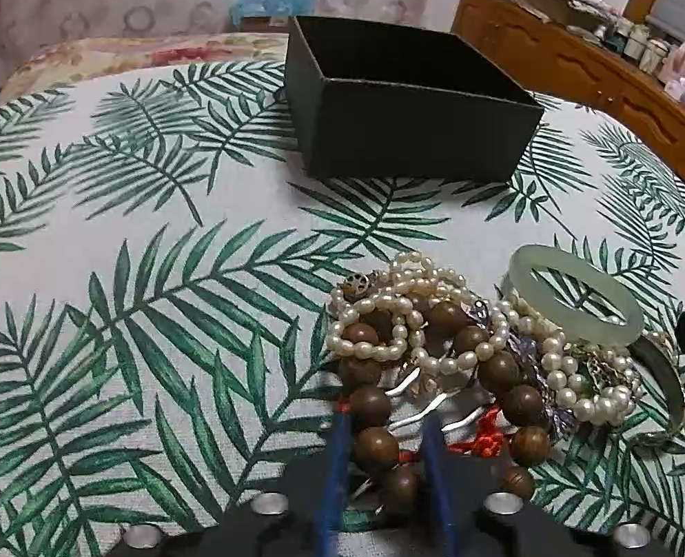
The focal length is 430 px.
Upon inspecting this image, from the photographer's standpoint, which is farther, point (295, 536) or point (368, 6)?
point (368, 6)

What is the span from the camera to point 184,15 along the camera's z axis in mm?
1622

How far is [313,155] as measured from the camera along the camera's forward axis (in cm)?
20.5

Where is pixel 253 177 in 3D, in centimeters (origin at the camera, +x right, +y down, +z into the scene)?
(-4.6, -5.2, 21.2)

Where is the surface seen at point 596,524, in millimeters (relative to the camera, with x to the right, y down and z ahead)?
(90, 88, 114)

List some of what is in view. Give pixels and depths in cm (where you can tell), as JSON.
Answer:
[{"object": "wooden dresser", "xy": [629, 83], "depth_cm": 110.4}, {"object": "pale jade bangle", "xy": [595, 331]}, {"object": "brown wooden bead bracelet", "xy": [499, 371]}, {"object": "open black box", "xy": [409, 125], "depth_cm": 20.1}, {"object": "leaf-print cloth", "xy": [112, 276], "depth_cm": 15.8}]

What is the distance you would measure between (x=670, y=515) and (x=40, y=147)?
0.394 metres

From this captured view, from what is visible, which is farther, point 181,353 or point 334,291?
point 334,291

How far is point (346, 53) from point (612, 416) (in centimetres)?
27.9

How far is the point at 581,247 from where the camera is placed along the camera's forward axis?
22.0cm

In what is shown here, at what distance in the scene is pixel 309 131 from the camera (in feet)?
0.675

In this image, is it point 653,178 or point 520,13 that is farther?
point 520,13

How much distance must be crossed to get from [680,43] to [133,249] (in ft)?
6.919

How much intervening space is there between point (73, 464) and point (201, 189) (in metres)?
0.139

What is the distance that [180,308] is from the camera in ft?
0.503

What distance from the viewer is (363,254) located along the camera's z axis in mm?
186

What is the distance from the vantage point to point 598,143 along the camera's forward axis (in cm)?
34.5

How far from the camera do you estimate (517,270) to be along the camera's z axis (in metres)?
0.172
